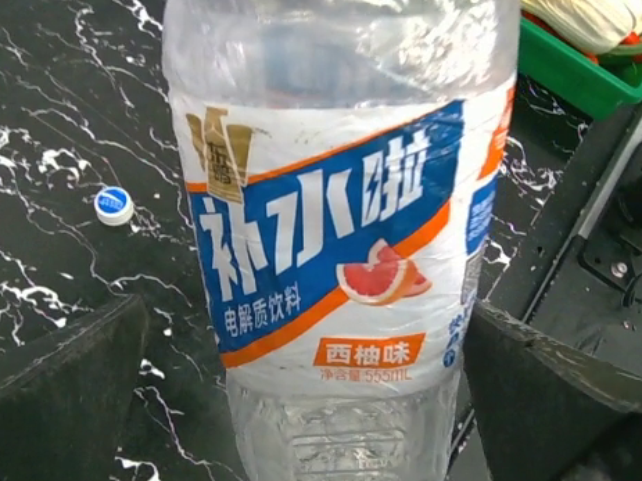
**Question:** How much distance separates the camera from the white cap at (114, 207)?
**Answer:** About 18.0 inches.

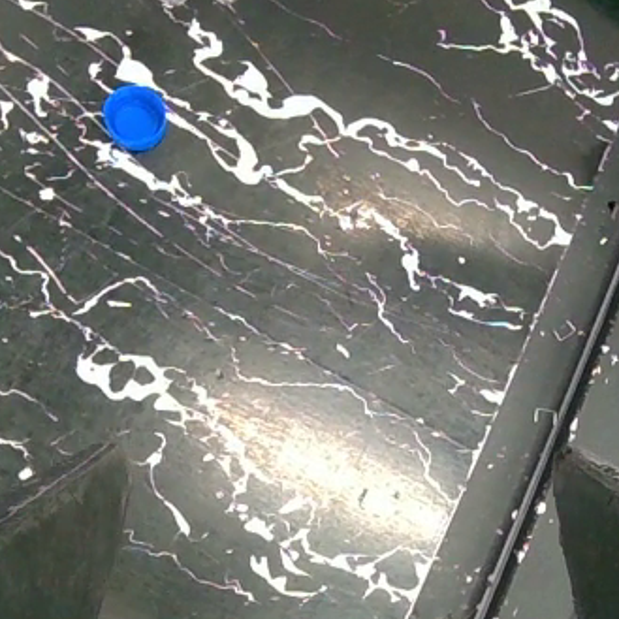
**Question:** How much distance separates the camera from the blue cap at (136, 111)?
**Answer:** About 14.8 inches.

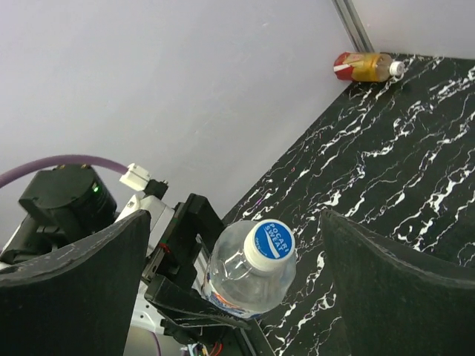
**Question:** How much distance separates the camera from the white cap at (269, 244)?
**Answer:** About 7.2 inches.

